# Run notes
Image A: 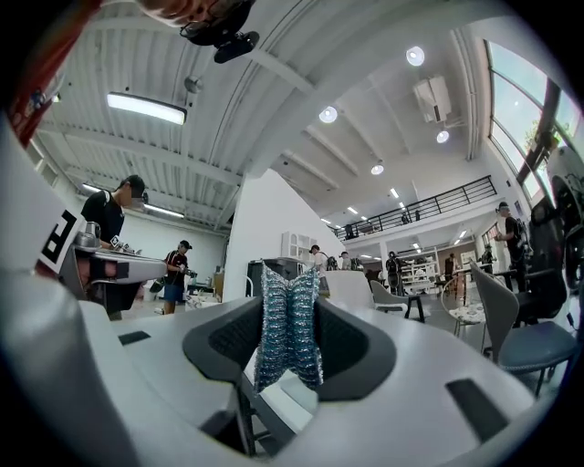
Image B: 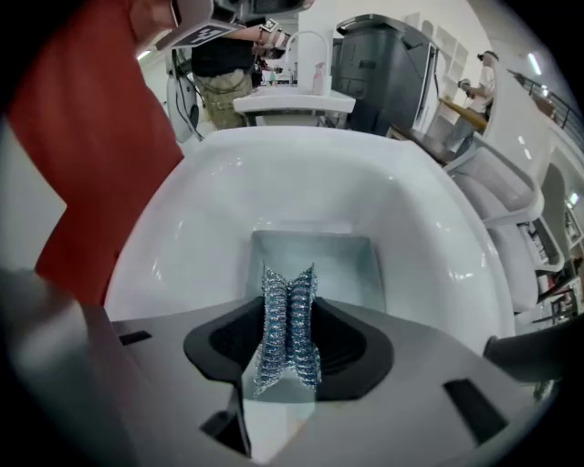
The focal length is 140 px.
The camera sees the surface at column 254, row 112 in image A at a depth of 1.3 meters.
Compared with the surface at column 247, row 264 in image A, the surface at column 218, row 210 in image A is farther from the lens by 1.9 meters.
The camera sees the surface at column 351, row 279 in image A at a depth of 1.1 meters.
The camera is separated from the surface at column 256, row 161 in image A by 1.7 meters.
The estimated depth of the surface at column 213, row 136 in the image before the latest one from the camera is 1.5 meters.
